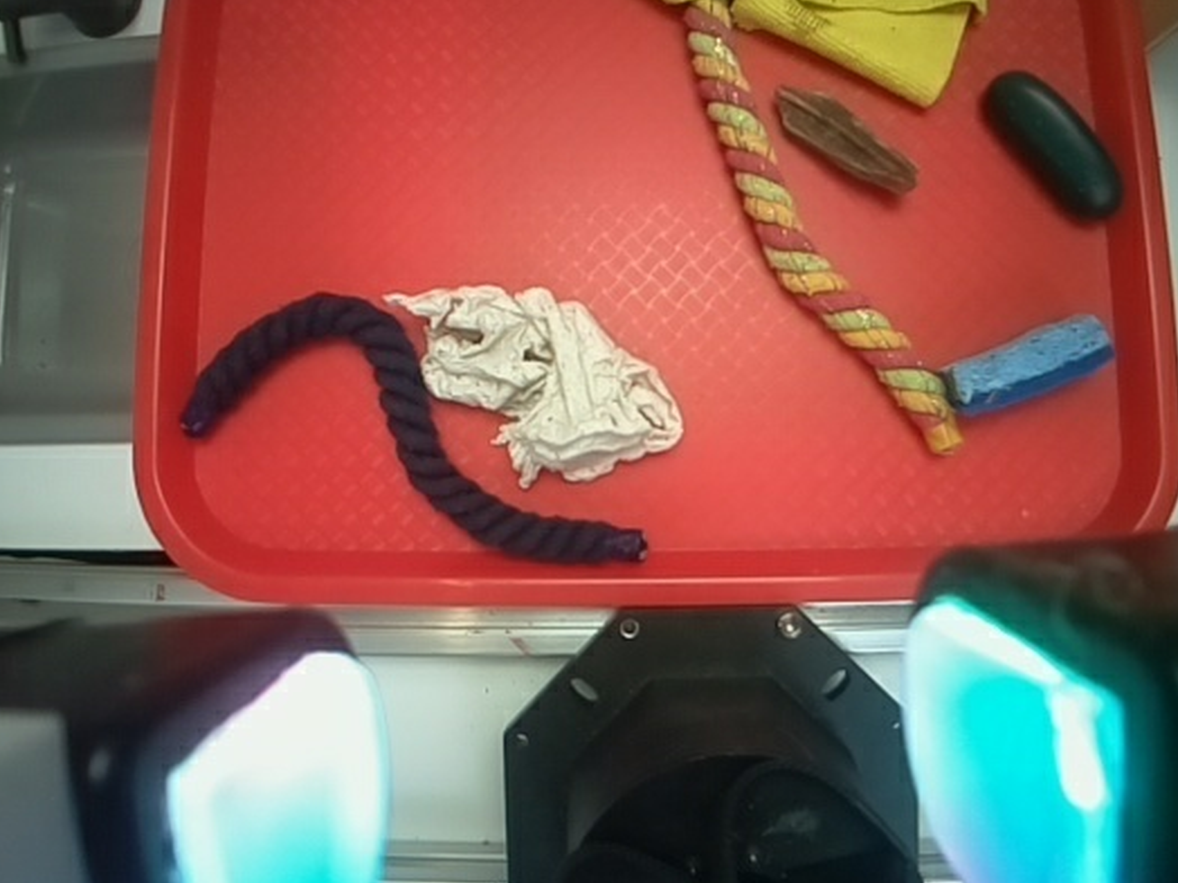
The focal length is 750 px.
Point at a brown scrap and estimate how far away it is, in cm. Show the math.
Location: (846, 142)
Edge pixels: (776, 94), (913, 185)
Apparent size = √((913 - 776)² + (185 - 94)²) = 164 px
Physical size ≈ 6.4 cm
Depth = focal length · physical size / apparent size = 750 · 6.4 / 164 = 29.3 cm
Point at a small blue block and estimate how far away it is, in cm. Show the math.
Location: (1026, 365)
Edge pixels: (1018, 338), (1042, 396)
Apparent size = √((1042 - 1018)² + (396 - 338)²) = 63 px
Physical size ≈ 2.4 cm
Depth = focal length · physical size / apparent size = 750 · 2.4 / 63 = 28.6 cm
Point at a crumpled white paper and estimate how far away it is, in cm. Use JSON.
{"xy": [551, 385], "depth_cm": 26.8}
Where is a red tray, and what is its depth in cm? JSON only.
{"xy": [372, 50], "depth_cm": 29.4}
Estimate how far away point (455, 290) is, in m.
0.28
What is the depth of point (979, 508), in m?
0.28
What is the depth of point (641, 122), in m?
0.29
